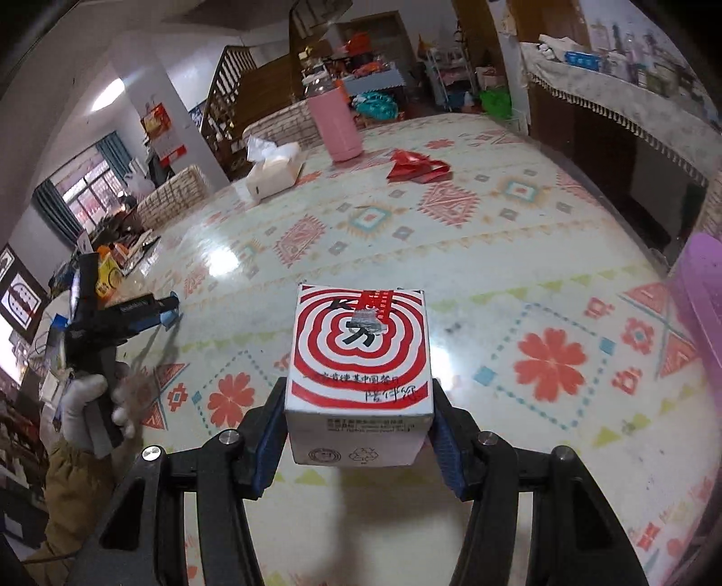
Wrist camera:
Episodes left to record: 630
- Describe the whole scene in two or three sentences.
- A black two-fingered gripper holds a small box above a dining table covered with a patterned cloth, with a pink-filled bottle, tissues and a red wrapper farther back. On the left, a gloved hand holds another black gripper. The room behind is cluttered, with a wooden staircase, a curtained window and a sideboard crowded with household items.
- Is it the crumpled red wrapper at <418, 167> or the red-and-white swirl box at <360, 356> that's farther from the camera?
- the crumpled red wrapper
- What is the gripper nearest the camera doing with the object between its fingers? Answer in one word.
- Grasping
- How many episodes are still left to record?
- 630 episodes
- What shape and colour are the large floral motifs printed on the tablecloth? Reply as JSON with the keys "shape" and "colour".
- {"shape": "flower", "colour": "red"}
